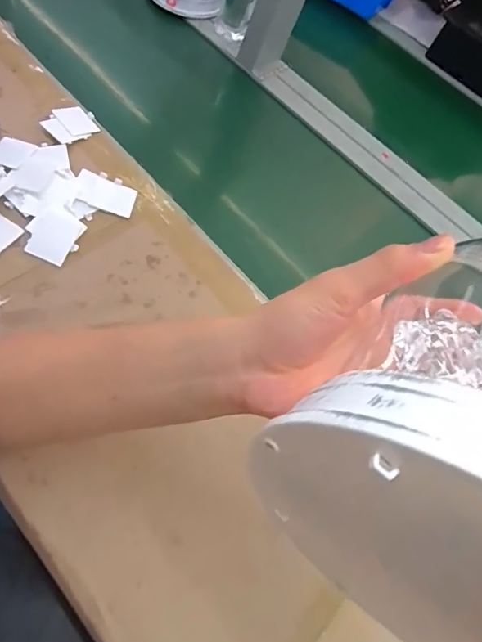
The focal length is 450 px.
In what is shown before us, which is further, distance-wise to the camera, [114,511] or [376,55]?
[376,55]

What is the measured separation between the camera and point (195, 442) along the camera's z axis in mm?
486

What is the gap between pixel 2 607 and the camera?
46.4 centimetres

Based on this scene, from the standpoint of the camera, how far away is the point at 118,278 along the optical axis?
1.712 ft

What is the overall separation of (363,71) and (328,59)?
0.279 feet

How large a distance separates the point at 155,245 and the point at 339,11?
73.7 centimetres

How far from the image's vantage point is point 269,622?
44.7 centimetres

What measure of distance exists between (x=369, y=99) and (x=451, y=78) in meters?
0.17

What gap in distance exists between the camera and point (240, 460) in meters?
0.49

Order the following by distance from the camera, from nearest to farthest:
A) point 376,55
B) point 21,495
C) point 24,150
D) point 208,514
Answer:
point 21,495
point 208,514
point 24,150
point 376,55

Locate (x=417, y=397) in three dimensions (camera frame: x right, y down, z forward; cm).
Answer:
(5.8, 2.3, 16.8)

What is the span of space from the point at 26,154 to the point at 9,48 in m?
0.23

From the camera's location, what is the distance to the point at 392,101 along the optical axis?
3.363 ft

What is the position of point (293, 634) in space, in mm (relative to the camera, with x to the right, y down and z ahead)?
(39, 257, 448)

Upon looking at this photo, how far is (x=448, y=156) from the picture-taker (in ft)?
3.40

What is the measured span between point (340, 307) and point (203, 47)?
2.671 feet

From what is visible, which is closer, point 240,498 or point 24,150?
point 240,498

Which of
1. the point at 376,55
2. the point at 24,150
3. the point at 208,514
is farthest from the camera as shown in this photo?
the point at 376,55

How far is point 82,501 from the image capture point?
0.44 metres

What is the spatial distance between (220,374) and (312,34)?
954mm

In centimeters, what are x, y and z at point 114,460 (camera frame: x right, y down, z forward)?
(-12.7, 13.0, 46.2)

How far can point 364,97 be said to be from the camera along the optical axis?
103.7cm
